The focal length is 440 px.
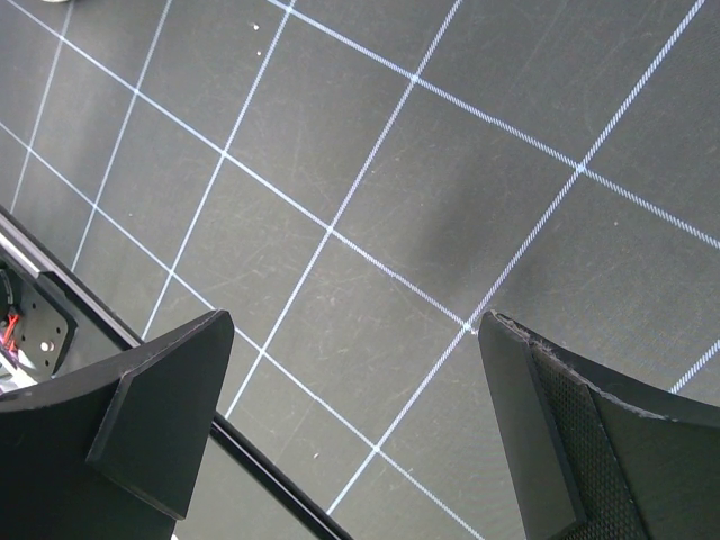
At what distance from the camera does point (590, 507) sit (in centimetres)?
8.0

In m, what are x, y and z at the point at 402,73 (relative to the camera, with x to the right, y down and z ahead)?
(0.025, -0.119, 0.267)

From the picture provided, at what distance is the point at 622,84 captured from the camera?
22.3 centimetres

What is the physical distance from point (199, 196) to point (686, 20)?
1.037 ft

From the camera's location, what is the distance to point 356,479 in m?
0.309

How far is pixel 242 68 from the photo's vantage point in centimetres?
31.3

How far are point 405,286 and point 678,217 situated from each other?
0.491 feet

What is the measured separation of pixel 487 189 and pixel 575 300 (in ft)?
0.259

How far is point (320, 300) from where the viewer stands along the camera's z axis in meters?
0.306

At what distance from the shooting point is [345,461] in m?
0.311

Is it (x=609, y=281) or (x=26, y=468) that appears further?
(x=609, y=281)

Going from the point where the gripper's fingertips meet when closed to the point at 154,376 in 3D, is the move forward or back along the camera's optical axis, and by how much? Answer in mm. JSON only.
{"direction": "back", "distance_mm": 54}

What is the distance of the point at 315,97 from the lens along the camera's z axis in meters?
0.292

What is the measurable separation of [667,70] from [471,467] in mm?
244

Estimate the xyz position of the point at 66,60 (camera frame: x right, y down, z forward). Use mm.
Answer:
(-260, -185, 384)

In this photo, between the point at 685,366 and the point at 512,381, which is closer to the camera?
the point at 512,381

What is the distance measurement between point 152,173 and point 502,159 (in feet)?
0.895

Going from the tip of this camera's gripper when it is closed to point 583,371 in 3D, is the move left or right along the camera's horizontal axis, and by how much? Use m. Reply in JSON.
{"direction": "right", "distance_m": 0.051}

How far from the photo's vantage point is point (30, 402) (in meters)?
0.066

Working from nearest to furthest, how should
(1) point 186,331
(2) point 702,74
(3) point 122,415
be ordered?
(3) point 122,415 < (1) point 186,331 < (2) point 702,74

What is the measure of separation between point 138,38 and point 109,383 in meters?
0.362

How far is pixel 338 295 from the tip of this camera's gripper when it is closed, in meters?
0.151

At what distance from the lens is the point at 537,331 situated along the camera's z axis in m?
0.251

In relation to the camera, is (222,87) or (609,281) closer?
(609,281)

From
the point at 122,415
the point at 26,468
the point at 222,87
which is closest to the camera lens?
the point at 26,468

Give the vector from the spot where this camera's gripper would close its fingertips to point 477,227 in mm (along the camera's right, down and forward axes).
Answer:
(71, -42, 109)

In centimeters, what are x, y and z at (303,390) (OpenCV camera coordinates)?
(-4.2, 8.8, 31.9)
